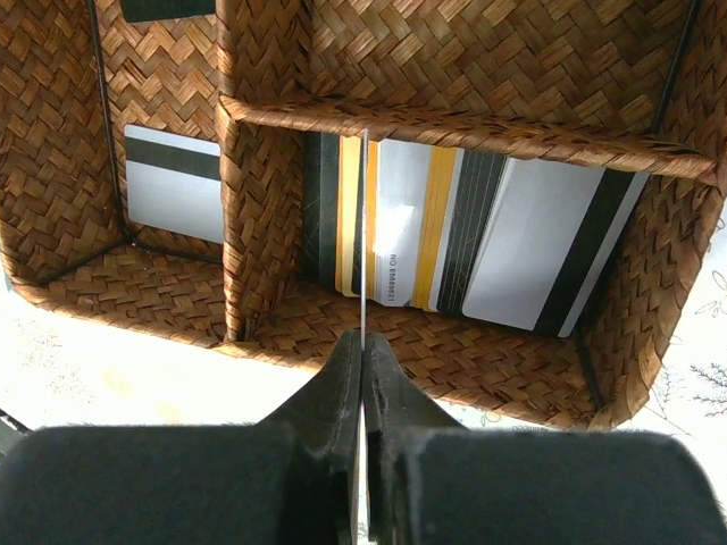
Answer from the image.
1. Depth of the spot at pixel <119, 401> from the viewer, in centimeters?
The spot at pixel <119, 401> sits about 35 centimeters away.
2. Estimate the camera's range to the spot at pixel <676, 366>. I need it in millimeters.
238 millimeters.
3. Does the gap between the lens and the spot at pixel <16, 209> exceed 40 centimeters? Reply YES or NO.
NO
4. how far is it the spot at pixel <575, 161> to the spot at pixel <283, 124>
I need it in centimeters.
Roughly 9 centimeters in a straight line.
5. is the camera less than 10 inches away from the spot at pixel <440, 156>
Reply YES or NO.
YES
